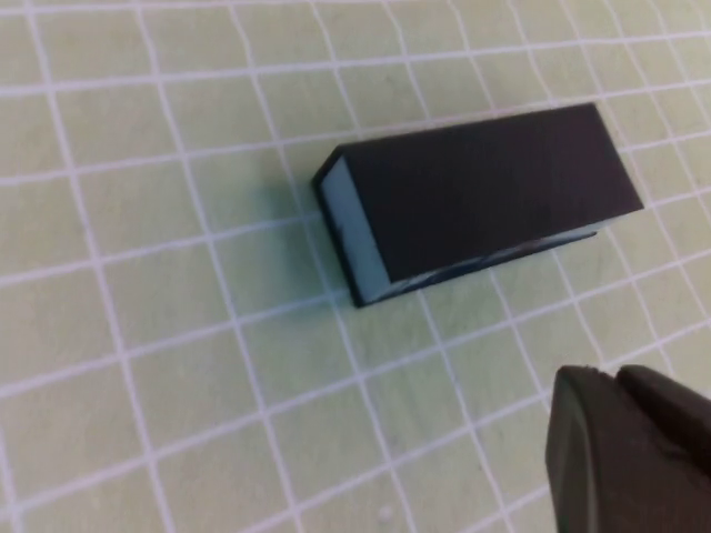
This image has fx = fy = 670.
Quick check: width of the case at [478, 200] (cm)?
7.0 centimetres
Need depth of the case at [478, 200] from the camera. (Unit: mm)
317 millimetres
